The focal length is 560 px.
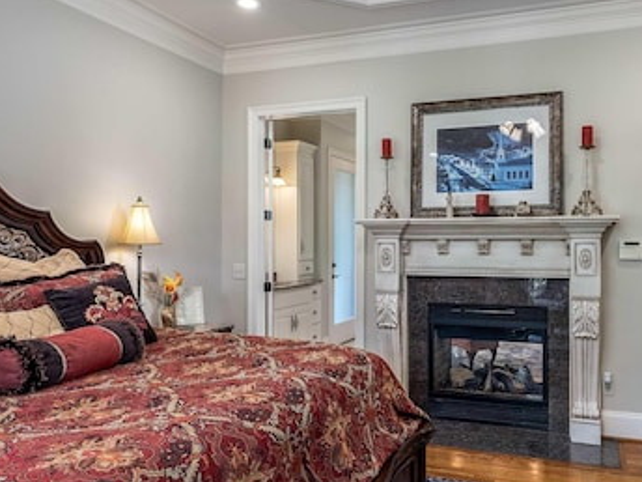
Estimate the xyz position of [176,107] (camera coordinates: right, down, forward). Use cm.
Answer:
(-101, -97, 433)

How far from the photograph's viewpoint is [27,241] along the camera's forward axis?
10.6ft

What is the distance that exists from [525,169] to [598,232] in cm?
64

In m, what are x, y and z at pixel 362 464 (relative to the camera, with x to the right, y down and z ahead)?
(0.16, 0.78, 1.96)

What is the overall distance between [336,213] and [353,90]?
286 cm

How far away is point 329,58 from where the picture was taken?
14.2 ft

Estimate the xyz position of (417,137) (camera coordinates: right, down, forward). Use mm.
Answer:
(705, -740, 3949)

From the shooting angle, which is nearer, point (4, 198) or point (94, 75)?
point (4, 198)

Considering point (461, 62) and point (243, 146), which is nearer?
point (461, 62)

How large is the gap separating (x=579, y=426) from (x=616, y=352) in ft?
1.76

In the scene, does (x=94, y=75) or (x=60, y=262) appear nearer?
(x=60, y=262)

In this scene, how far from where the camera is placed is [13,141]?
3.28m

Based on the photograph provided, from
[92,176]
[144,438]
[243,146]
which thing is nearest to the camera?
[144,438]

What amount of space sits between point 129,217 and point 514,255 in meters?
2.49

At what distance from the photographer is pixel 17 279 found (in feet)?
9.14

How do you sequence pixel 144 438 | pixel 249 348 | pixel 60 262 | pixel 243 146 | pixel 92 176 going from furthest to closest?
pixel 243 146 → pixel 92 176 → pixel 60 262 → pixel 249 348 → pixel 144 438

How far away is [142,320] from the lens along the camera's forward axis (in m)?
2.83

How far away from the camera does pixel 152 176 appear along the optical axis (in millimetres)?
4128

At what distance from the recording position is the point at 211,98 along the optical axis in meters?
4.68

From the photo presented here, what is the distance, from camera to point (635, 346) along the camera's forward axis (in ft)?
10.9

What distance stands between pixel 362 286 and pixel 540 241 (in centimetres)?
136

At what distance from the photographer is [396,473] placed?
218 centimetres

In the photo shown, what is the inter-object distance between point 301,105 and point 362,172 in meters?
0.75
